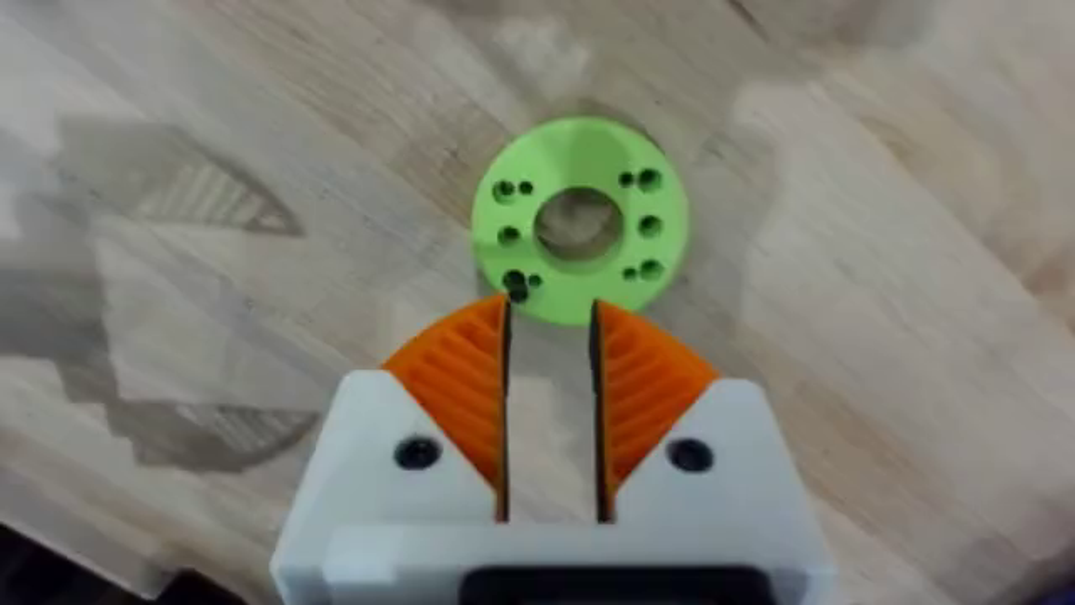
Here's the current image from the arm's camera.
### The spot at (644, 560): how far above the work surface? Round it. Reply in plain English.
Relative to the work surface, the height of the spot at (644, 560) is 0.20 meters.

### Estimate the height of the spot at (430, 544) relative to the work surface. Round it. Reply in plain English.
The spot at (430, 544) is 0.20 meters above the work surface.

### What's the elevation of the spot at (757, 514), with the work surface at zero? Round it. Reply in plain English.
The spot at (757, 514) is 0.19 meters above the work surface.

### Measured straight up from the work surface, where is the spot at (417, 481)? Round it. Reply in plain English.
The spot at (417, 481) is 0.18 meters above the work surface.

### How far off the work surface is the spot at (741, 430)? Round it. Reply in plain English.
Relative to the work surface, the height of the spot at (741, 430) is 0.17 meters.

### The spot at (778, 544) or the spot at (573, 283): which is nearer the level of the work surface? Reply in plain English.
Of the spot at (778, 544) and the spot at (573, 283), the spot at (573, 283) is lower.

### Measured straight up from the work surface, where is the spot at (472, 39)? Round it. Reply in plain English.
Relative to the work surface, the height of the spot at (472, 39) is 0.00 meters.

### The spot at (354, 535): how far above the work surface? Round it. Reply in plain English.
The spot at (354, 535) is 0.20 meters above the work surface.

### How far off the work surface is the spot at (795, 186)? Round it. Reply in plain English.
Relative to the work surface, the height of the spot at (795, 186) is 0.00 meters.

